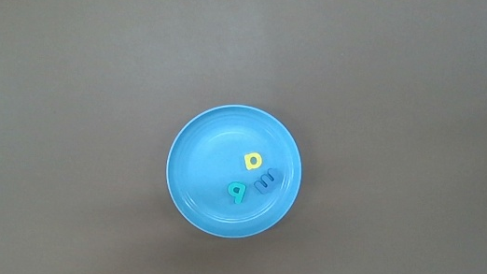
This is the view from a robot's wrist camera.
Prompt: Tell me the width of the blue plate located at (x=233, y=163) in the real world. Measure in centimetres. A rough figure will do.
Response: About 20 centimetres

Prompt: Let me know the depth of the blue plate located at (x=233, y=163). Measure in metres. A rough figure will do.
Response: About 0.54 metres

